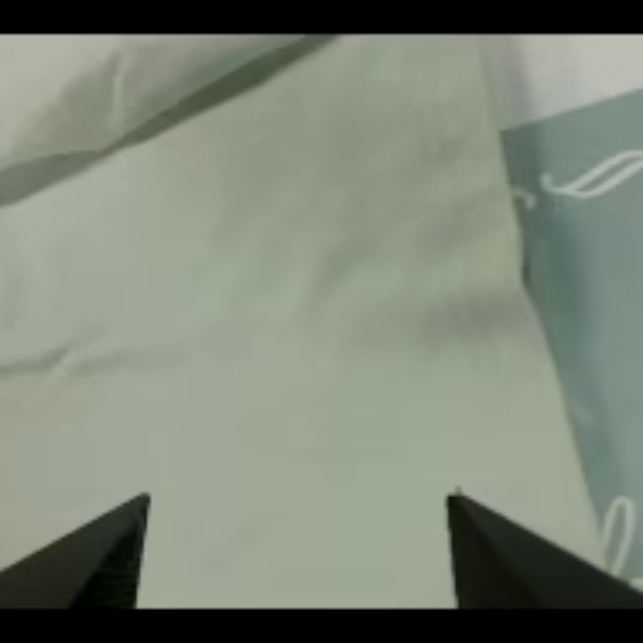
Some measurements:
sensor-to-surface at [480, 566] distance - 0.171 m.
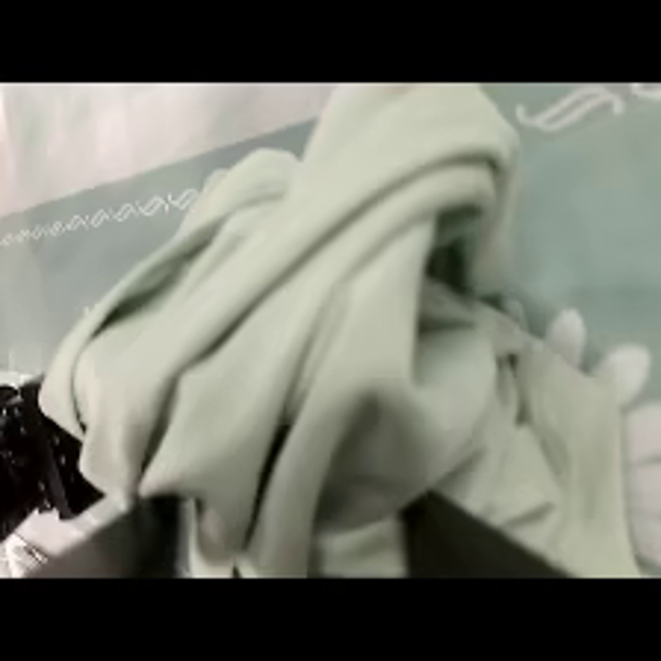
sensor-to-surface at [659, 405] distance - 0.196 m.
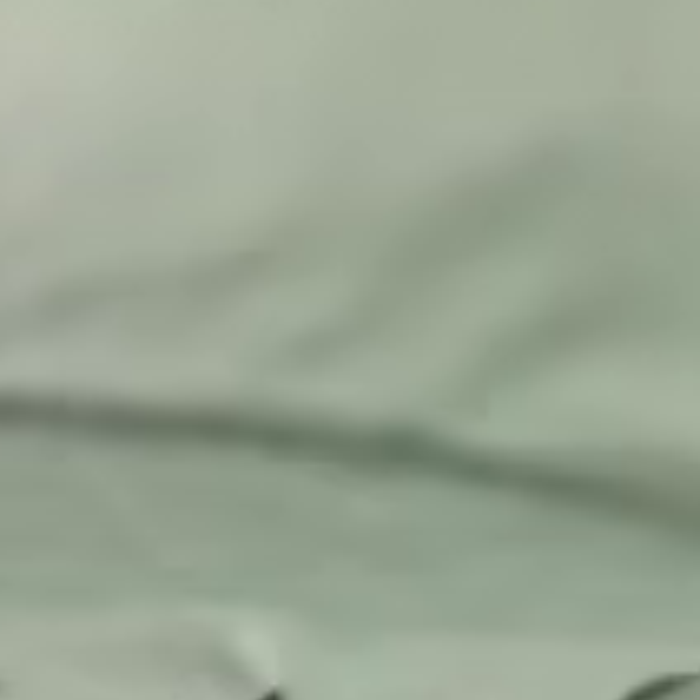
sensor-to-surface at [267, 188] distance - 0.255 m.
